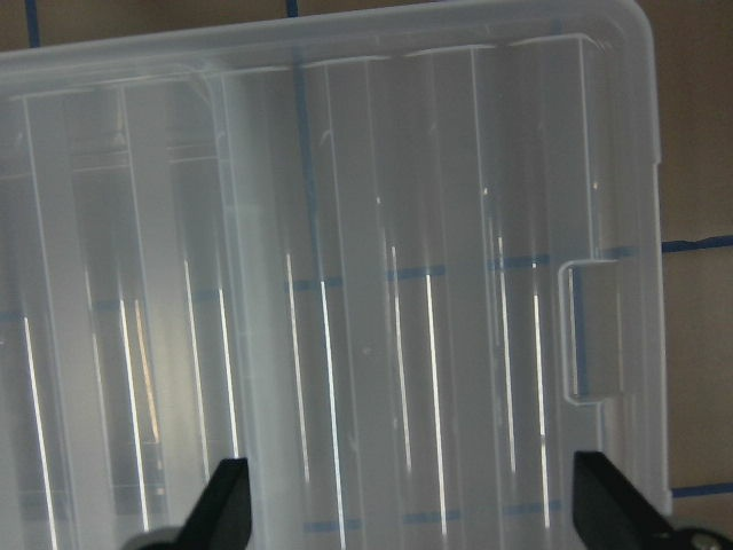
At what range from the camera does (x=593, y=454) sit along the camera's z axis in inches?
5.67

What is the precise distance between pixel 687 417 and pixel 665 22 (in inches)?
14.52

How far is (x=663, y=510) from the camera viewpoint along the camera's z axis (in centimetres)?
31.1

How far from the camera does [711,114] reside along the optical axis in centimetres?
48.6

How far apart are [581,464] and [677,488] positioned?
0.47m

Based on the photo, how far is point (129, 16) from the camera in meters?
0.49

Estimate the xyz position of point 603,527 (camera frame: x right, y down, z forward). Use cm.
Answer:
(5.6, 6.1, 12.7)

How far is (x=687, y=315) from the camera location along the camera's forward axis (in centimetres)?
50.1

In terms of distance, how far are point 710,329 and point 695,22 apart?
0.28 m

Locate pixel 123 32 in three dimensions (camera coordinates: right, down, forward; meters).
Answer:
(-0.227, -0.223, 0.489)

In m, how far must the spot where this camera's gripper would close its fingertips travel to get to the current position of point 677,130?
0.47

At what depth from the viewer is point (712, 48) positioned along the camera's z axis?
481 mm

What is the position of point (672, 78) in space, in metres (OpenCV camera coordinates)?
(0.277, -0.179, 0.484)

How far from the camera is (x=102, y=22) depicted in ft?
1.60

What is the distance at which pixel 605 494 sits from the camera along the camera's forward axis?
0.13m

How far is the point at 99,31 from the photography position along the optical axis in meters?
0.49

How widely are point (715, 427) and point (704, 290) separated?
134 mm

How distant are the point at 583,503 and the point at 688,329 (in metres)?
0.44

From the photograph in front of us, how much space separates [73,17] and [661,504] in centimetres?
60.7
